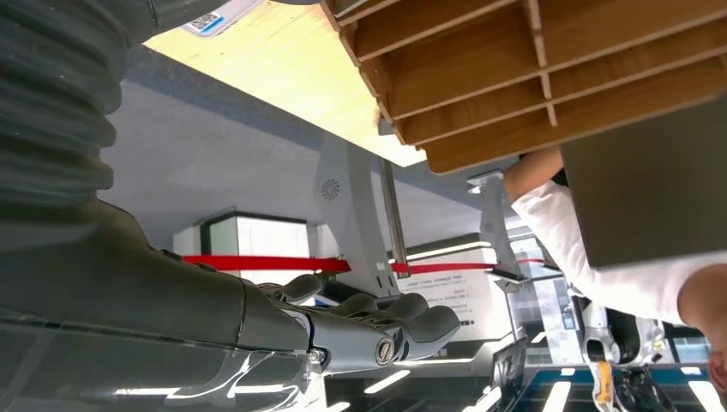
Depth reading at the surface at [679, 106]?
9in
